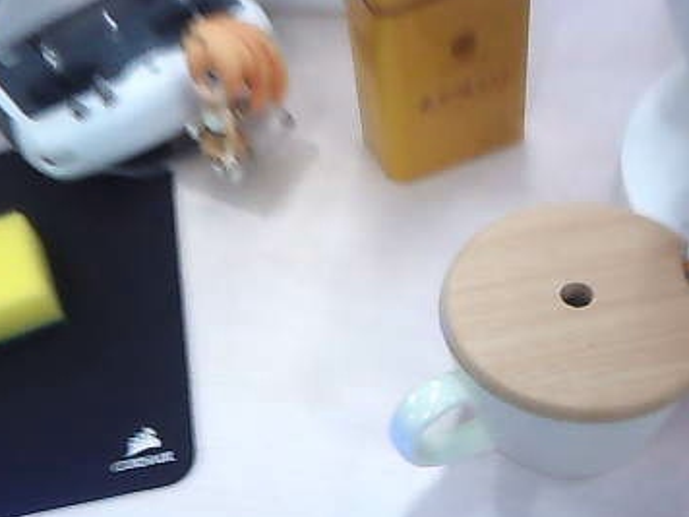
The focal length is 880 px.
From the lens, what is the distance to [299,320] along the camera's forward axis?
46.1cm

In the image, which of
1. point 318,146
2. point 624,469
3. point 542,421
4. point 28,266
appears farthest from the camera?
point 318,146

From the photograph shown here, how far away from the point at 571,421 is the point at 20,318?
0.285 meters

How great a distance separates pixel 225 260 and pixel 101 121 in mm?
108

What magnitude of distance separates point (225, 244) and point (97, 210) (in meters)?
0.090

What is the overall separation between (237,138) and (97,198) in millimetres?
104

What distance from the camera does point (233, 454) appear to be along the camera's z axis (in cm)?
41.5

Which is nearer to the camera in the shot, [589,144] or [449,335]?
[449,335]

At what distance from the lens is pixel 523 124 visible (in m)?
0.516

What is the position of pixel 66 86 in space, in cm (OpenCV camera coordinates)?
(-16.7, -10.4, 52.1)

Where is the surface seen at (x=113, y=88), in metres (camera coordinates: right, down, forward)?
(-0.134, -0.099, 0.506)

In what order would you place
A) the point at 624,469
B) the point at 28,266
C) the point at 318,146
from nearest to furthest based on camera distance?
the point at 624,469, the point at 28,266, the point at 318,146

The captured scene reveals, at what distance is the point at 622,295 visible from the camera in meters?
0.349

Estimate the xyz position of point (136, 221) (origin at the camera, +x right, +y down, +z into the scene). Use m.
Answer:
(-0.124, -0.022, 0.519)

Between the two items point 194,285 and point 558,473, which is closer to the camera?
point 558,473

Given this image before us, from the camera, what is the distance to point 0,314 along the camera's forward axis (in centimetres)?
44.6

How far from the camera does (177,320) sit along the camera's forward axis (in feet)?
1.533

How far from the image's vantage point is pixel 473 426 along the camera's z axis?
0.372m

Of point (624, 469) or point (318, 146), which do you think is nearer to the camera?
point (624, 469)

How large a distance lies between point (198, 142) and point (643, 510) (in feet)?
1.064

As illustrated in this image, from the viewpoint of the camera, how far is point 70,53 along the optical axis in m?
0.538

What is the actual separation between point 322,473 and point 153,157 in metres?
0.240

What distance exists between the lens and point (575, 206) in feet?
1.244
